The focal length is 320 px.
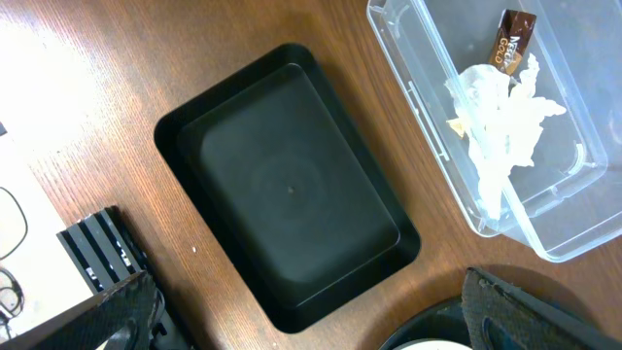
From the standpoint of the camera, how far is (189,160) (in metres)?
0.36

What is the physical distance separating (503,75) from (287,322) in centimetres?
36.6

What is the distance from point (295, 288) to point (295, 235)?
2.50 inches

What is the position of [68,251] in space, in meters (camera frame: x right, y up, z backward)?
(-0.263, -0.082, -0.337)

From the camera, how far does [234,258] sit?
1.167 ft

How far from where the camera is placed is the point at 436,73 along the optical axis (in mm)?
328

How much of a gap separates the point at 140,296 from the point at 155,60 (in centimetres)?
33.3

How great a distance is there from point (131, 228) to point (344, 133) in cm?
26.7

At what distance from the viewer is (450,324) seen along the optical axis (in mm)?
388

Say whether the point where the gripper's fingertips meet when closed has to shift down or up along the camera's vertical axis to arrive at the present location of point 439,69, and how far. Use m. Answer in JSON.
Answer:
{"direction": "up", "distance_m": 0.139}

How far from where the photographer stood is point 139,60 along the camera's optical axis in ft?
1.14

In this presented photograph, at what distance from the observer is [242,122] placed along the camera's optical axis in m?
0.36

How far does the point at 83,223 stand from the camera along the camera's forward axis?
1.102 ft

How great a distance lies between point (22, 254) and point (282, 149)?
0.31 m

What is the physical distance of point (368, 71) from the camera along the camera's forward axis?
1.208ft

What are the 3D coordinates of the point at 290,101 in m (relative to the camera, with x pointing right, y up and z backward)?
(-0.025, 0.085, -0.362)

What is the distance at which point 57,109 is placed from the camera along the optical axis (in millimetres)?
344

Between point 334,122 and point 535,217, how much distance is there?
0.877 feet

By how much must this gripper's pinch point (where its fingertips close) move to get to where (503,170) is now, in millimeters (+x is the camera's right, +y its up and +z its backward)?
(178, 38, -193)

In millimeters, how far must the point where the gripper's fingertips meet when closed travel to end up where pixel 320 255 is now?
287

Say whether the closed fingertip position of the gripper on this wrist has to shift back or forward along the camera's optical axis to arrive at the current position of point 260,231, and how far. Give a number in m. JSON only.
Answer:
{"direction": "forward", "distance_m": 0.273}

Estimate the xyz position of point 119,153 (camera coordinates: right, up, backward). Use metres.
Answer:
(-0.216, 0.025, -0.351)
